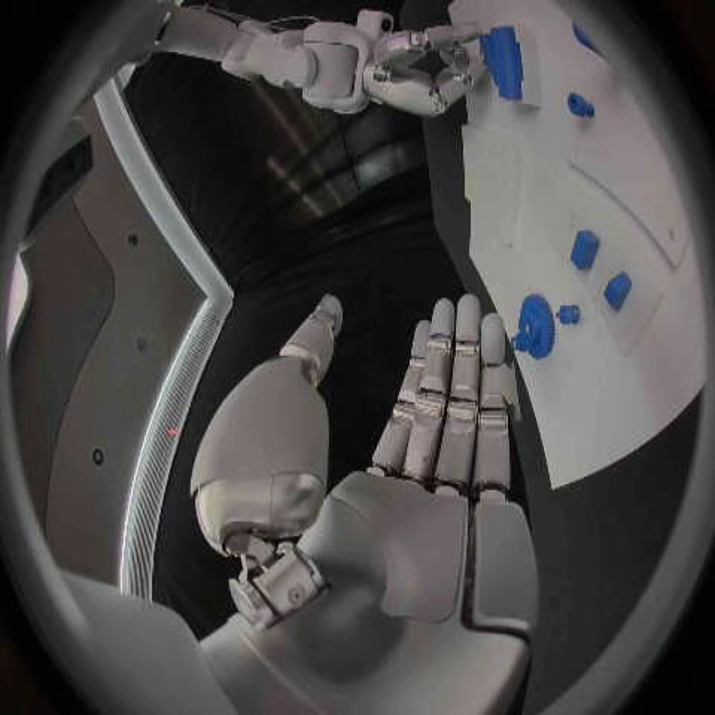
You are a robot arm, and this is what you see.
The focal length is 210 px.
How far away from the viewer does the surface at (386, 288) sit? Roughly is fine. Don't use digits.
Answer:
Ninety-four centimetres.
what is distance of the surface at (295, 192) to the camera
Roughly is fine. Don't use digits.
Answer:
One hundred four centimetres.
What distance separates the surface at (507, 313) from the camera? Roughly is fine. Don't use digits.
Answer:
Twenty-six centimetres.
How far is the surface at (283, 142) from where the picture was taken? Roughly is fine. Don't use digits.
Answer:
Eighty-two centimetres.
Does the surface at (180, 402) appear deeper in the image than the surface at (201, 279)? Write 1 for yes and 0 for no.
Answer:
0
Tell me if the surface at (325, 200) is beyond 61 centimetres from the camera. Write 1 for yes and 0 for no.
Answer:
1
